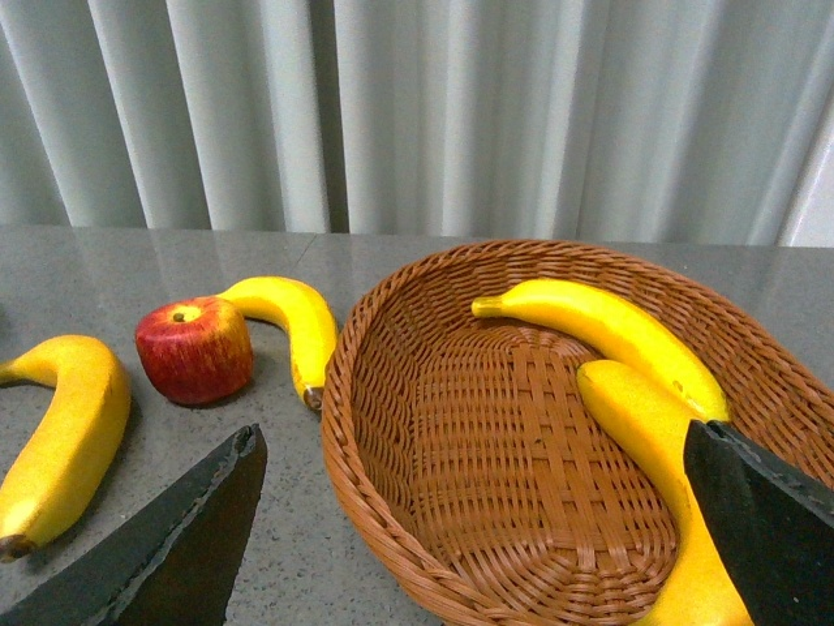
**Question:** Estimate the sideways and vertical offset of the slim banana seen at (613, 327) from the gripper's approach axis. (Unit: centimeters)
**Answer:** 12.6 centimeters right; 11.5 centimeters down

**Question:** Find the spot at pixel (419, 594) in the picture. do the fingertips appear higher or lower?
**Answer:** higher

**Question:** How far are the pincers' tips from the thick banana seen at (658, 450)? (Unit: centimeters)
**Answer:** 20.5 centimeters

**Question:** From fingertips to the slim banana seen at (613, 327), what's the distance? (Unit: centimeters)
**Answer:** 28.8 centimeters

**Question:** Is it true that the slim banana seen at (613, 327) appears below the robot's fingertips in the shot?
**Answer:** no

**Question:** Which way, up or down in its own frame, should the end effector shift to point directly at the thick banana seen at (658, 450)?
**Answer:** down

